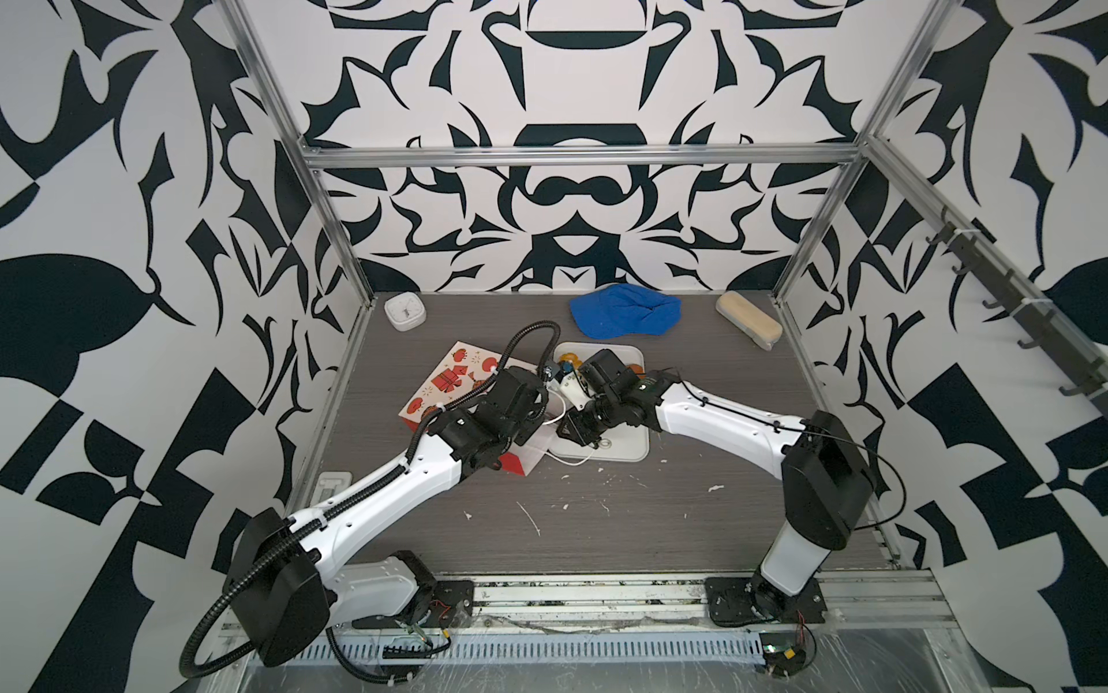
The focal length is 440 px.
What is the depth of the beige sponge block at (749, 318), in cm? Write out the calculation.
Endpoints: (720, 294), (778, 342)
Physical size ≈ 18.9 cm
Size in the image = √((778 - 720)² + (342 - 294)²) = 75 px
Distance = focal length · physical size / size in the image = 440 · 18.9 / 75 = 110.9 cm
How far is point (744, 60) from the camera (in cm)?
82.5
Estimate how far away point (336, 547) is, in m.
0.422
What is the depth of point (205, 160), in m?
0.709
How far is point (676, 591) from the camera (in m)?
0.768
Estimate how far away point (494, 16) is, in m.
0.768
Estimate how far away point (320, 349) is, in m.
1.008
